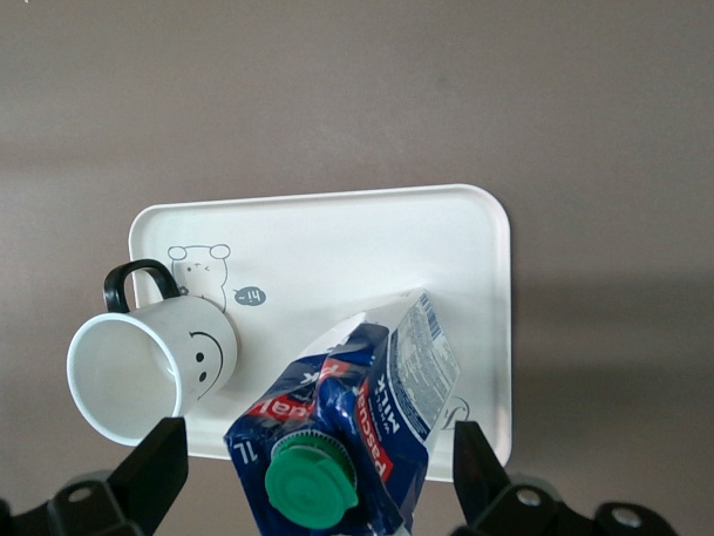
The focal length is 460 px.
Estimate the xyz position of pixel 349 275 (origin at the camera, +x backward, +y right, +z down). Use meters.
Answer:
(-0.344, -0.005, 0.005)

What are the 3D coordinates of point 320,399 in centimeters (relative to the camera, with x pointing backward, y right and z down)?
(-16.3, -1.3, 4.7)

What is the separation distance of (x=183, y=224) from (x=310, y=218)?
0.368 feet

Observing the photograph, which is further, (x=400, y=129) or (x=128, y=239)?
(x=128, y=239)

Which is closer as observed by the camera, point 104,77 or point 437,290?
point 437,290

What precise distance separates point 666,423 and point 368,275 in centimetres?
22.8

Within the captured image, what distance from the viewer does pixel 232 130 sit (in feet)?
1.16

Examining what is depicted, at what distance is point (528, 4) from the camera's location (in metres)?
0.29

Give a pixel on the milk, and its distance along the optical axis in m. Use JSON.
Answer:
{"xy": [358, 429], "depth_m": 0.158}

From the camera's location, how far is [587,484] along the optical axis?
32.6cm

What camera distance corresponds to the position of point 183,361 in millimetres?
302

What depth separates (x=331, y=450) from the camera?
0.15m

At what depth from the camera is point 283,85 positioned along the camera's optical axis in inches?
13.36

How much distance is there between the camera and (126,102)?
1.234 feet

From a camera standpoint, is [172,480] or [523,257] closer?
[172,480]

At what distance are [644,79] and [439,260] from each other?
171 millimetres

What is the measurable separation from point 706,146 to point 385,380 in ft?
0.81

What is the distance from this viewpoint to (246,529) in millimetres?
409
